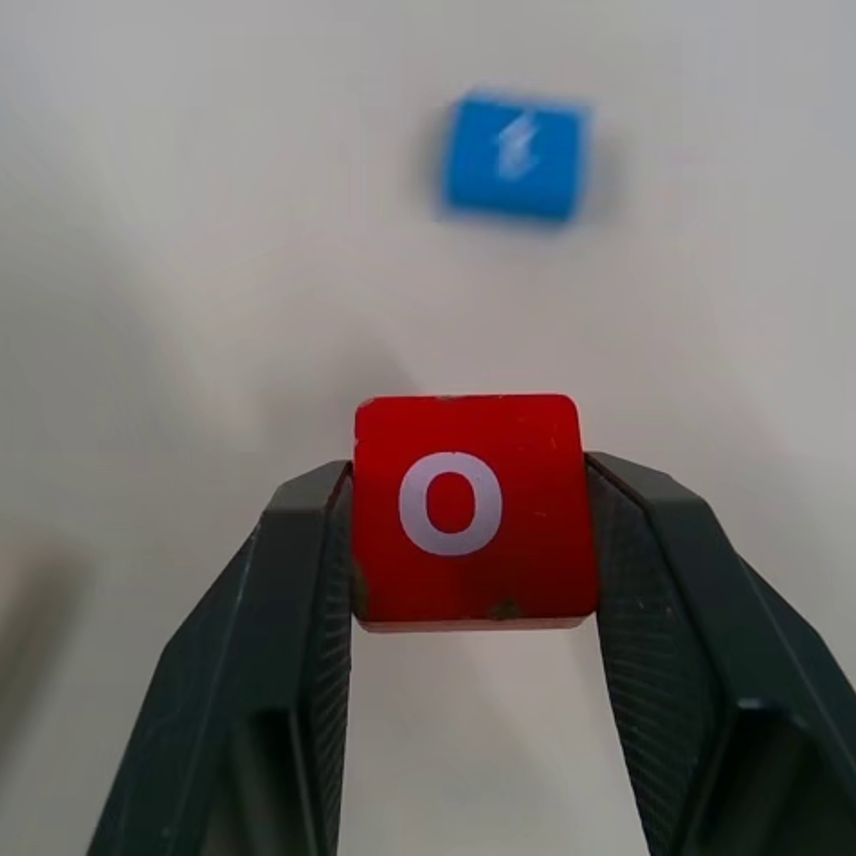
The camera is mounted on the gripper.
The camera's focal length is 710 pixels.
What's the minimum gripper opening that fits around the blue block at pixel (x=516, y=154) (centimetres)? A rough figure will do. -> 3 cm
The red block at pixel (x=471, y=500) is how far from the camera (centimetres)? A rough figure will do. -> 9 cm
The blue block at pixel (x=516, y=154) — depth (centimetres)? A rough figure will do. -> 17 cm
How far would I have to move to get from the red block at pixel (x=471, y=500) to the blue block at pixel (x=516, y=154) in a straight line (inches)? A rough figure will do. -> 4 in
